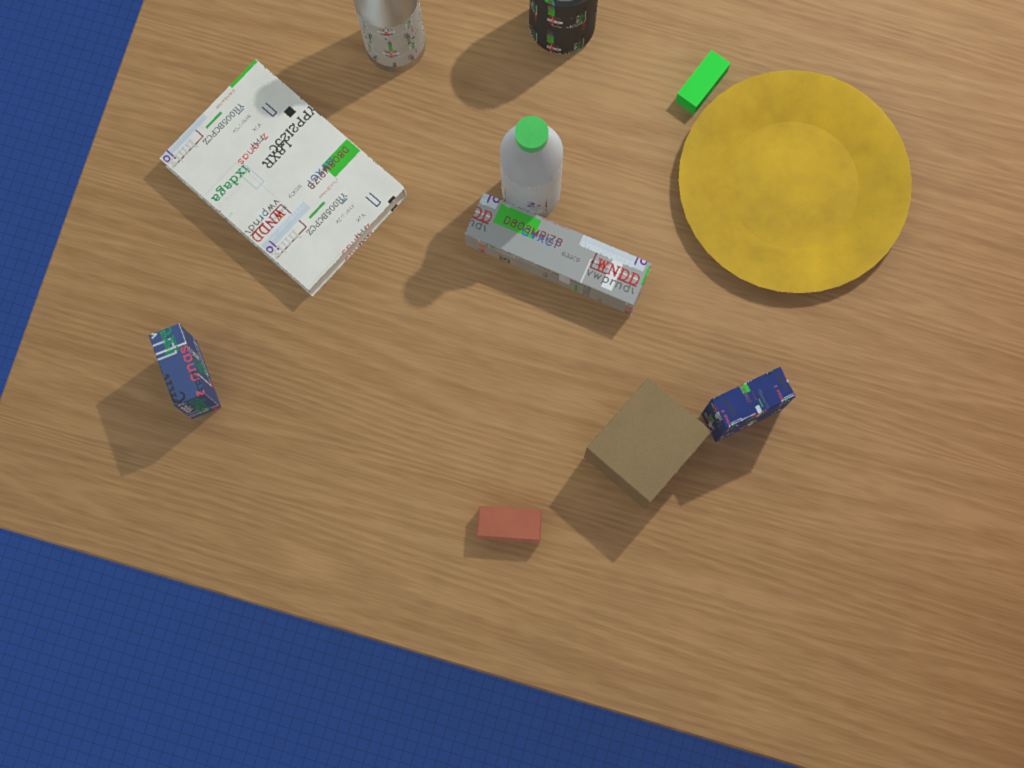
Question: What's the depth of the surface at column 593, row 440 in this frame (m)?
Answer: roughly 1.41 meters

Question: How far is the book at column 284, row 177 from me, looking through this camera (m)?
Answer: roughly 1.50 meters

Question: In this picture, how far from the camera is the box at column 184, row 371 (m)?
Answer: roughly 1.41 meters

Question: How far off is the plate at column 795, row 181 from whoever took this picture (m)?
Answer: roughly 1.51 meters

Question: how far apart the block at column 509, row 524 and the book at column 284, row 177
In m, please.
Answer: roughly 0.41 meters

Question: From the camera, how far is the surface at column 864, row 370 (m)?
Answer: roughly 1.48 meters

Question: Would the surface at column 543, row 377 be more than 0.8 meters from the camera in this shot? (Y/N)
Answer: Y

